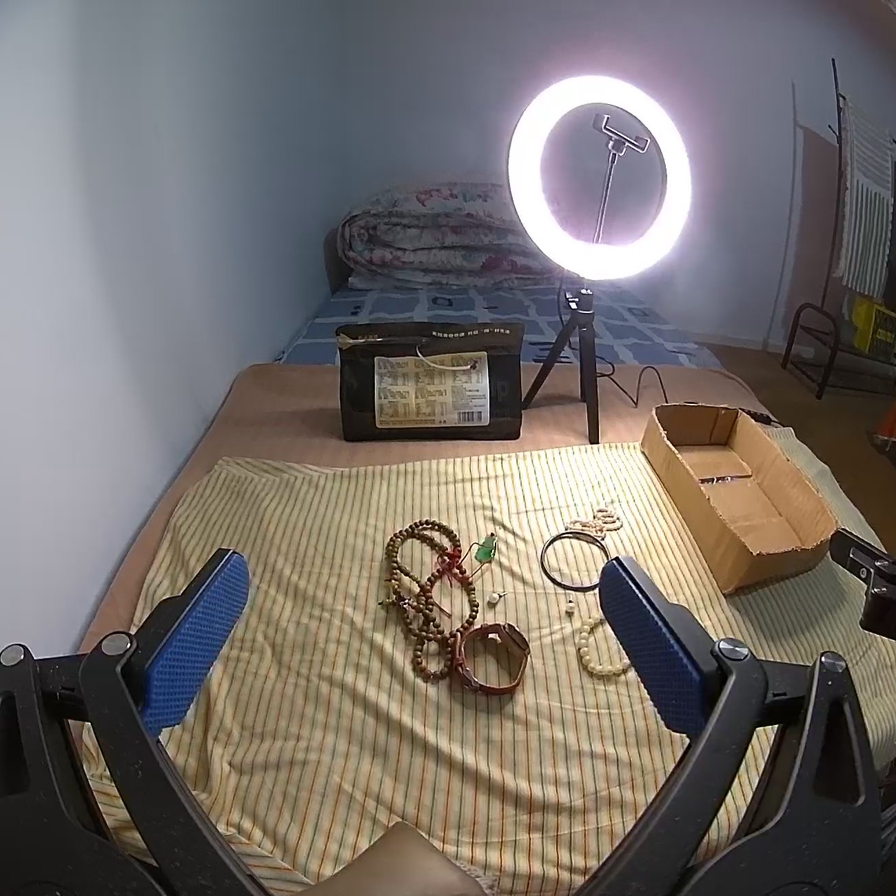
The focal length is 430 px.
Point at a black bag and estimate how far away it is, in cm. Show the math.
Position in the image: (411, 380)
Endpoints: (340, 381), (519, 380)
Span in pixels = √((519 − 340)² + (381 − 380)²) = 179 px
Real span ≈ 23.2 cm
Distance = focal length × real span ÷ span in pixels = 430 × 23.2 ÷ 179 = 55.7 cm
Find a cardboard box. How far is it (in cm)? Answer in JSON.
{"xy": [756, 517], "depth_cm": 38.2}
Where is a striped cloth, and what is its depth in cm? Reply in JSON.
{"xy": [312, 739], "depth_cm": 24.0}
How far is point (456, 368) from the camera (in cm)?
53.9
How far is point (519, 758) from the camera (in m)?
0.227
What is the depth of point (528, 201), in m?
0.402
